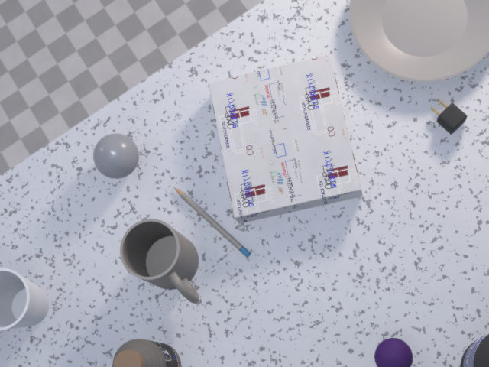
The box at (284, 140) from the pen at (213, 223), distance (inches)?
About 5.3 in.
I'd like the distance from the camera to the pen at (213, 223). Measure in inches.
About 41.3 in.
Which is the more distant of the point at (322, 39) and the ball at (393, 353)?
The point at (322, 39).
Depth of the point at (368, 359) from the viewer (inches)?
About 39.0 in.
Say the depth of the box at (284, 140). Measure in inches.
About 40.4 in.
